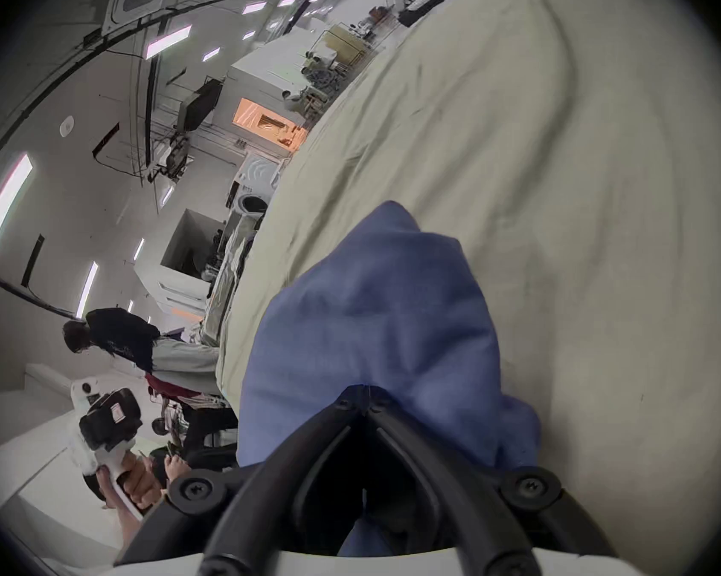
What's the z-distance of the surface at <245, 171> from the camera in meters? Answer in a sentence.
Answer: The camera is 2.46 m from the surface at <245, 171>.
Where along the depth axis is the surface at <386, 188>, counting from the camera in meters? Answer in a sentence.
Answer: It's 0.20 m away.
Give me the range from the camera to the surface at <176, 238>. I need it in meters. Tell me briefly.
Answer: About 5.89 m.
How far is the surface at <176, 238> located from the surface at <482, 203> in meters? Tell me briefly.
Answer: 8.20 m
How far away from the viewer does the surface at <171, 215> sit in meters? Tell me briefly.
Answer: About 5.68 m from the camera.
Based on this photo, what's the distance between the surface at <234, 133> and the surface at <225, 178> in meters? Tell me briefly.
Answer: Somewhere around 1.65 m.
If you measured straight from the surface at <386, 188> to the surface at <245, 171> with a ruler, what would you get in meters? Answer in a sentence.
Answer: My estimate is 2.95 m.
Say the depth of the surface at <482, 203>. I need it in meters. Tell me briefly.
Answer: Approximately 0.12 m.
